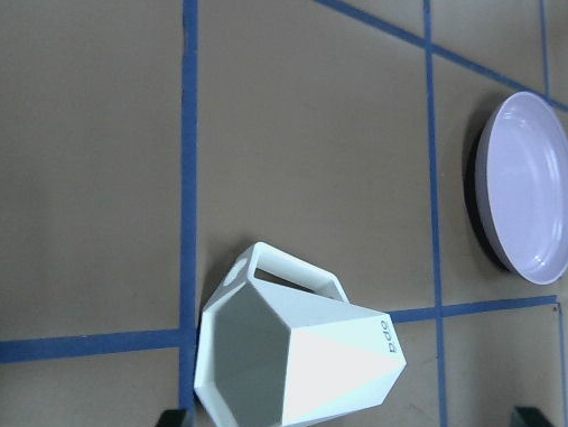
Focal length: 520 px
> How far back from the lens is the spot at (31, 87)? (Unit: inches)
10.0 inches
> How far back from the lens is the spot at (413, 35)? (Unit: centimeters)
45.2 centimeters
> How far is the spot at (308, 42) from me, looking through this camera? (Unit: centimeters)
37.2 centimeters
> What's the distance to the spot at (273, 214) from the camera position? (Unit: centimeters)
33.7 centimeters
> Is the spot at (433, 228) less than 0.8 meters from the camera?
yes
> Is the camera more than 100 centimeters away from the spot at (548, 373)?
no
